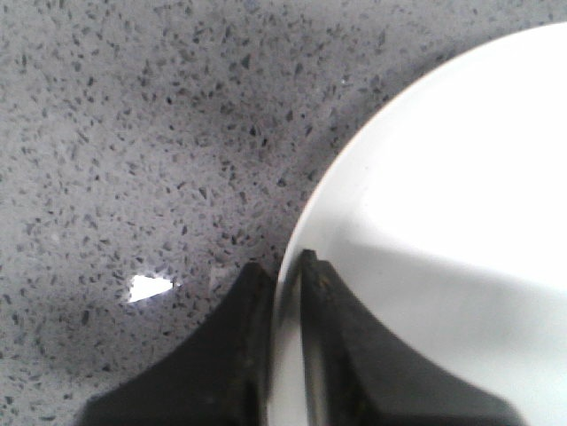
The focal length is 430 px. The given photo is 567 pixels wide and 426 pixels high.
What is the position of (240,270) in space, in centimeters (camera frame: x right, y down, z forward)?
(-1.3, 2.2, 12.6)

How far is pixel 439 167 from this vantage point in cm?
13.1

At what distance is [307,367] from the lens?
11.4 cm

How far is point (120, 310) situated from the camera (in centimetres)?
12.6

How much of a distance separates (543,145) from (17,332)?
16.4 centimetres

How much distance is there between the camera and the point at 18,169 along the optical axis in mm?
127

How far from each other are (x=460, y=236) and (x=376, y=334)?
6.4cm

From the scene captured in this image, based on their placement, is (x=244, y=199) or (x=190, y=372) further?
(x=244, y=199)

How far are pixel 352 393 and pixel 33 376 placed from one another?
0.103 meters

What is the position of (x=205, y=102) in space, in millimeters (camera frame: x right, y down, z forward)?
(-23, -27, 128)

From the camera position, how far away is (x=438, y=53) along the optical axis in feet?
0.427

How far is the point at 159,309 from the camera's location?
126mm

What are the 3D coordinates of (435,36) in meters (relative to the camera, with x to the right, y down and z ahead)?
(0.045, -0.046, 0.130)

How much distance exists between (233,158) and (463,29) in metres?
0.079

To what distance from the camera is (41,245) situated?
0.126 m

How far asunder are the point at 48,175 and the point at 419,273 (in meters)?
0.114

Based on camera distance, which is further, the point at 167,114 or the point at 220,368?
the point at 167,114

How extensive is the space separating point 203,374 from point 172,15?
0.339 ft

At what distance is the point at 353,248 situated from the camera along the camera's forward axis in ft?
0.432

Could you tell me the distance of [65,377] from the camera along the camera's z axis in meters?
0.125

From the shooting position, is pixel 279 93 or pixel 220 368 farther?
pixel 279 93
